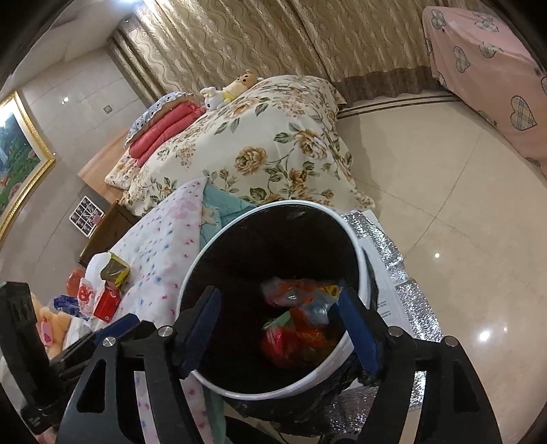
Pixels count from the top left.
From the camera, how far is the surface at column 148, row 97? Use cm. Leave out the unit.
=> 163.1
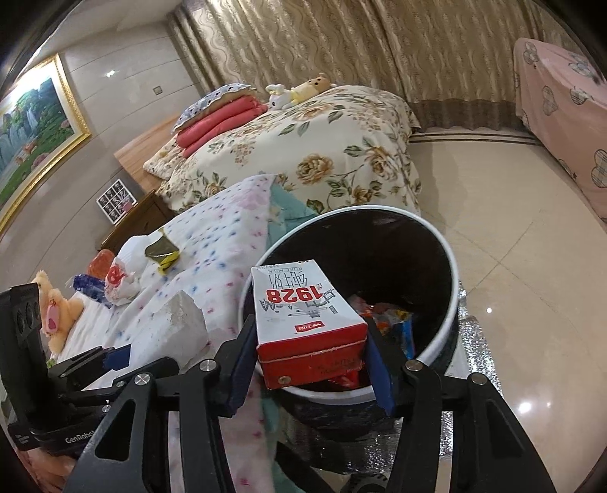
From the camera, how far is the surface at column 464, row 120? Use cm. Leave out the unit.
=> 125.6
